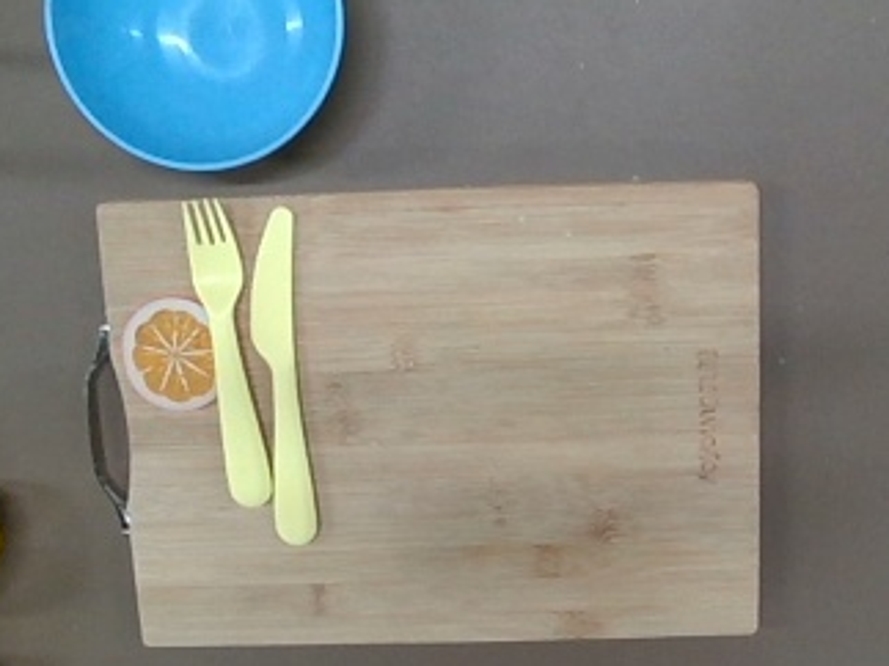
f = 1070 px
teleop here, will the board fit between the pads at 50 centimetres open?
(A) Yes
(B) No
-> (A) Yes
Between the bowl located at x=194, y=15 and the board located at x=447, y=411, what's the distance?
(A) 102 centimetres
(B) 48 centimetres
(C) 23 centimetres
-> (C) 23 centimetres
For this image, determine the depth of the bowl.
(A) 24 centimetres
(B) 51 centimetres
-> (B) 51 centimetres
